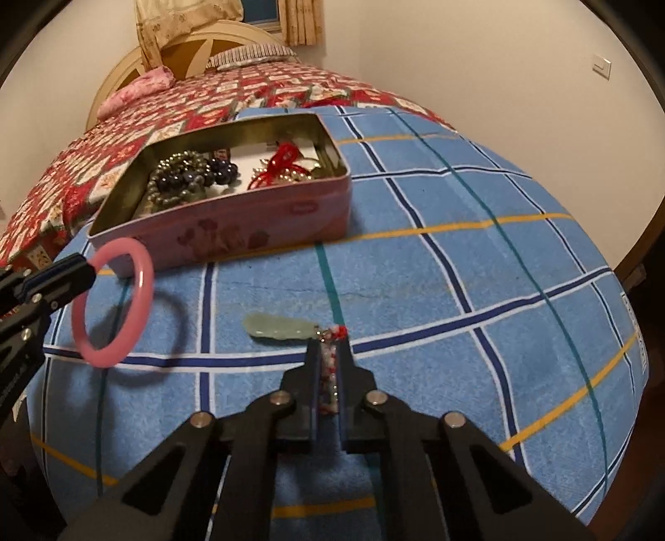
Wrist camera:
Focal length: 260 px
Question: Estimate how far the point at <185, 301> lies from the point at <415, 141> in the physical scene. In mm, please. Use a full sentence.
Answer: The direct distance between the point at <415, 141> and the point at <185, 301> works out to 294mm.

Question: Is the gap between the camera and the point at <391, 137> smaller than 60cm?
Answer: yes

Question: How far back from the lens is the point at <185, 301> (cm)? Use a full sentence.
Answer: In camera coordinates, the point at <185, 301> has a depth of 14.8cm.

